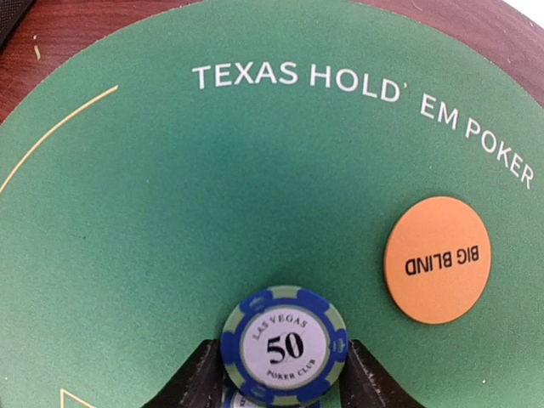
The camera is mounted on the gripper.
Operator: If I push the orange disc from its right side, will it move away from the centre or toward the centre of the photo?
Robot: toward the centre
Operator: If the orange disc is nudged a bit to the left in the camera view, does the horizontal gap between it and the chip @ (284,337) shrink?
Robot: yes
